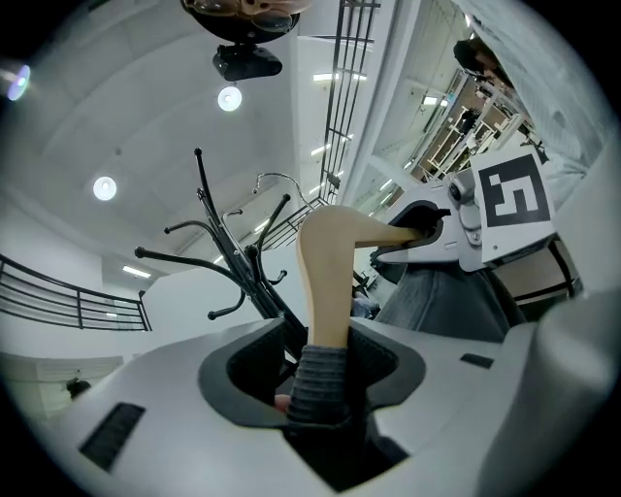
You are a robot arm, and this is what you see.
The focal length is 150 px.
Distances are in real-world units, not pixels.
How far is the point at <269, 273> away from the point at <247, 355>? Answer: Measured in 3D, the distance from the point at <269, 273> to the point at <247, 355> is 250.3 cm.
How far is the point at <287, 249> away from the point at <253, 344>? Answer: Measured in 3D, the distance from the point at <287, 249> to the point at <253, 344> is 276.8 cm.
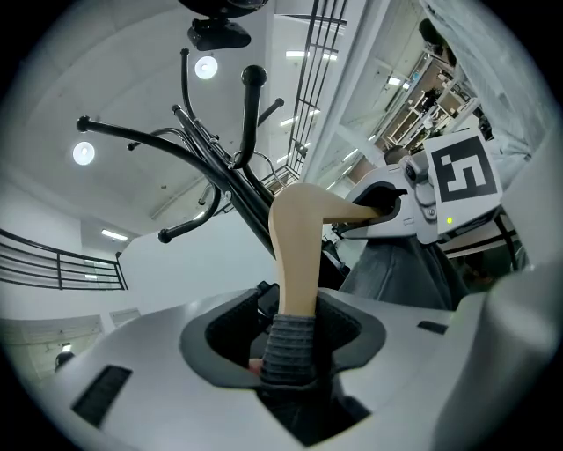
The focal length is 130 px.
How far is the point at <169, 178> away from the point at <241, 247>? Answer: Measured in 3D, the distance from the point at <169, 178> to the point at <241, 247> is 416.1 cm.
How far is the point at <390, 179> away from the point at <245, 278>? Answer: Measured in 3D, the distance from the point at <390, 179> to the point at <245, 278> is 215.6 cm.
